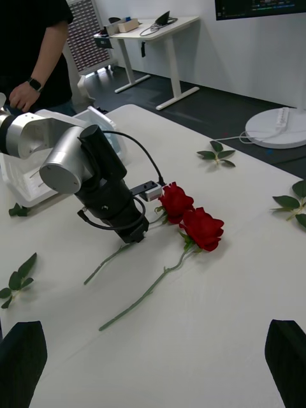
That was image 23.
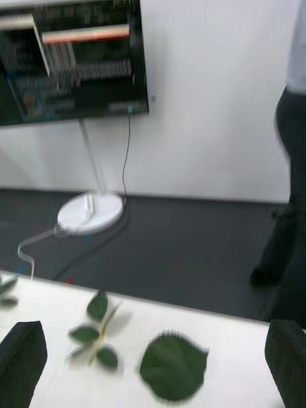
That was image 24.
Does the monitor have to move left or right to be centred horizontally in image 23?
Left.
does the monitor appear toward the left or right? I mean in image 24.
Left.
